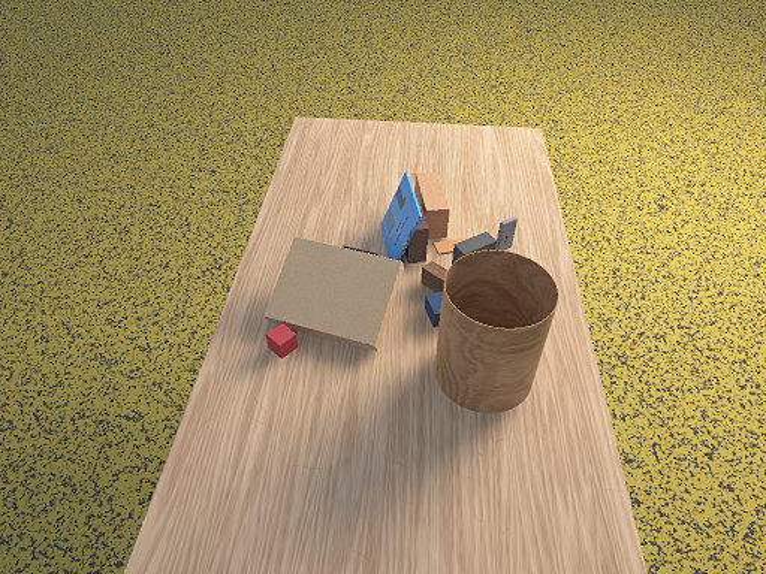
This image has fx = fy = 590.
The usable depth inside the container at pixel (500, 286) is 16 centimeters.
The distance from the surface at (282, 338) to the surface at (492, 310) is 30 centimeters.
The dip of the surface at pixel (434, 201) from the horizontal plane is 0°.
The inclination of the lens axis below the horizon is 44°.
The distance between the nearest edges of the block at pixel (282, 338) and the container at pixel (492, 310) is 20 centimeters.
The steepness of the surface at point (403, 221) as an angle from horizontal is 70°.
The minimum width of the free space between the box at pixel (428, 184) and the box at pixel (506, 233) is 9 centimeters.
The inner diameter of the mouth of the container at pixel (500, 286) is 14 centimeters.
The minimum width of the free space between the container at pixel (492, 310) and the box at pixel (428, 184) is 23 centimeters.
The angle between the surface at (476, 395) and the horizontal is 90°.
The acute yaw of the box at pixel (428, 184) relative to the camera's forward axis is 7°.
